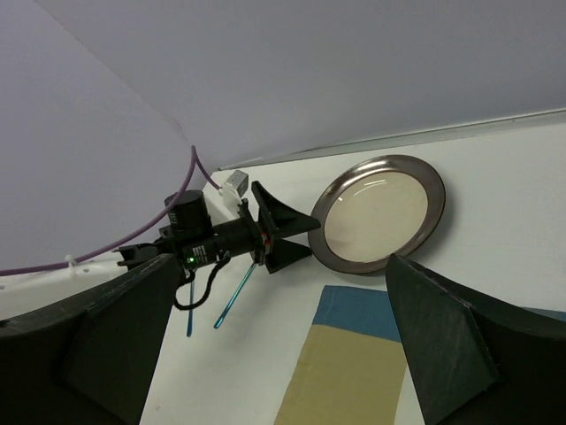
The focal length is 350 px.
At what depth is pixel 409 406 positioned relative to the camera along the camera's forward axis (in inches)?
14.53

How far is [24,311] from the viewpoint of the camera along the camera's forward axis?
0.391 m

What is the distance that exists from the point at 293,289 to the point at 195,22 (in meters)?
0.505

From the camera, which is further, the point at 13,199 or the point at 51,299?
the point at 13,199

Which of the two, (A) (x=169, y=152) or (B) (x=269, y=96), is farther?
(A) (x=169, y=152)

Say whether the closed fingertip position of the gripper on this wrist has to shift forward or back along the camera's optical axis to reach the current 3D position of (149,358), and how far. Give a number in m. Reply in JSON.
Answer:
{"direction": "back", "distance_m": 0.031}

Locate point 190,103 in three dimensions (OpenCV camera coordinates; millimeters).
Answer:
(-217, -263, 846)

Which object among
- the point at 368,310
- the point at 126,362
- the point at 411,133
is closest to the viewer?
the point at 126,362

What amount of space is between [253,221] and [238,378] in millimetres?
242

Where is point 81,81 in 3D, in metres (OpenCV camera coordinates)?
(-0.466, -0.304, 0.811)

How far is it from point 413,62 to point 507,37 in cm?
12.1

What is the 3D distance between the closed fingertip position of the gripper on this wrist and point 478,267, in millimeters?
365

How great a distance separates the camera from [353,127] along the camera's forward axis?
69.9 centimetres

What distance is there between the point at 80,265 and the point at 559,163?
2.046ft

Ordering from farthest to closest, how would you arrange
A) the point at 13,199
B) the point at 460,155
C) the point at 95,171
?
the point at 95,171 → the point at 13,199 → the point at 460,155

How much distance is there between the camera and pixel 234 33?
61.2 centimetres

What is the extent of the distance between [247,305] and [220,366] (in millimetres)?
108

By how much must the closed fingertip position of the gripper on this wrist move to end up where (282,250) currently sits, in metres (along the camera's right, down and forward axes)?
(0.004, 0.045, 0.441)

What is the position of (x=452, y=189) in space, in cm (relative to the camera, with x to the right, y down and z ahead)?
(25.4, -3.1, 51.1)

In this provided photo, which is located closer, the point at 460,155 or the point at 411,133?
the point at 460,155

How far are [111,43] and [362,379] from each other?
0.828 metres

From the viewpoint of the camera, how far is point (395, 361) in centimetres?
40.6

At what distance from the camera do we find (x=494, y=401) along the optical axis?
0.235ft

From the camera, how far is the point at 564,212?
401 mm

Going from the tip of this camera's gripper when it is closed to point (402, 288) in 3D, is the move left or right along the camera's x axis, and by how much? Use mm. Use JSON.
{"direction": "right", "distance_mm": 45}

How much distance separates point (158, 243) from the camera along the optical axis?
1.638 feet

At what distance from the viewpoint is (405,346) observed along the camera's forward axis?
12.4 centimetres
